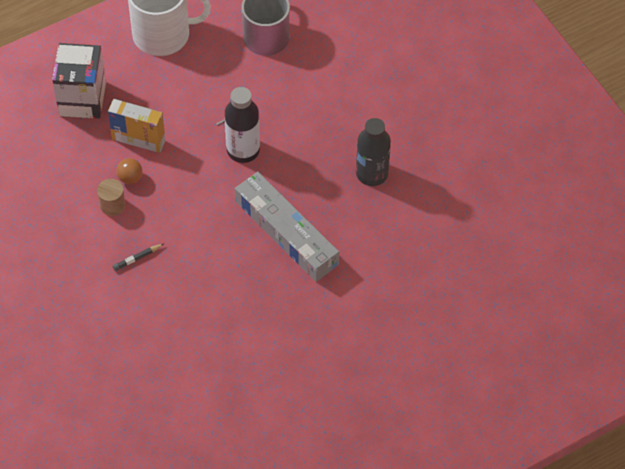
Find the distance between the pencil at (135, 257) and the camera. A rough figure will do. Reply in plain English.
Around 2.9 m.
Find the distance between the bottle at (242, 127) and the camera. A rough figure will do. Reply in plain English.
Around 2.9 m.
Find the distance between the cylinder at (111, 197) and the camera. A rough figure will do. Reply in plain English.
Around 2.9 m.
Find the distance between the box at (287, 227) and the camera. A rough figure will do. Reply in plain English.
Around 2.9 m.
Find the distance between the spot at pixel (165, 3) and the camera. A rough figure will do. Reply in plain English.
Around 3.1 m.
